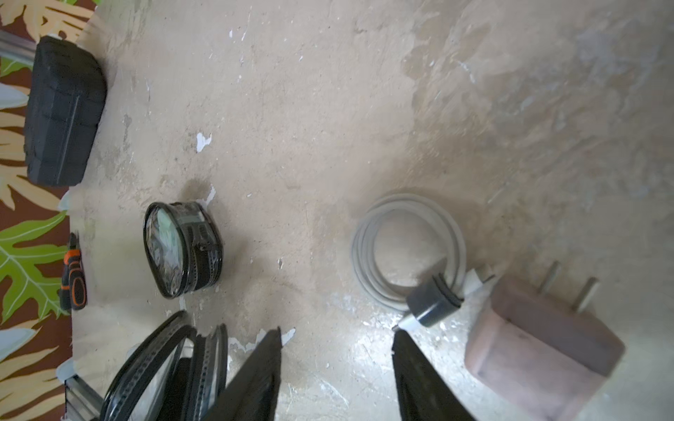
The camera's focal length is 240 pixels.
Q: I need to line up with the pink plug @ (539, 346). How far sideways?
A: Estimate: 3.4 inches right.
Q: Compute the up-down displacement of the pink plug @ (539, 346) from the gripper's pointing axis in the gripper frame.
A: 0.2 inches down in the wrist view.
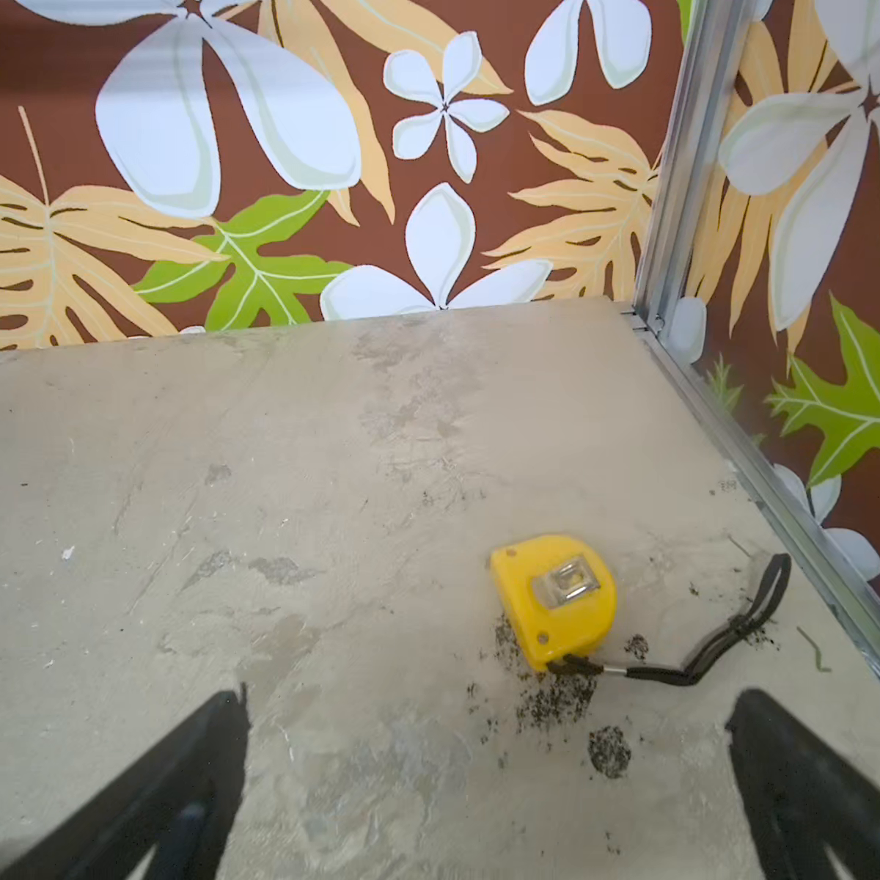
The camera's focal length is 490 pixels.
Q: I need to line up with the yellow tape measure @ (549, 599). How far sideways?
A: Estimate: 1.1 inches right.
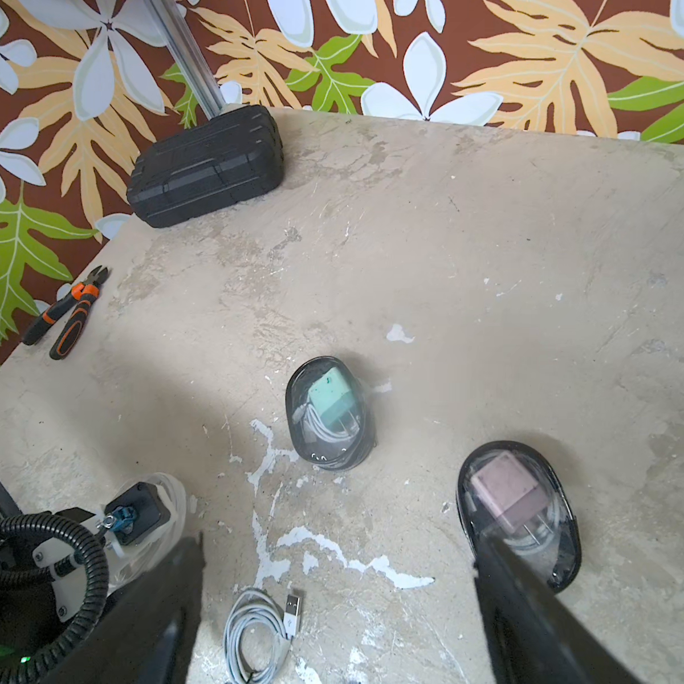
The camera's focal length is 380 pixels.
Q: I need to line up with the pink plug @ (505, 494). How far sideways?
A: Estimate: 5.0 inches right.
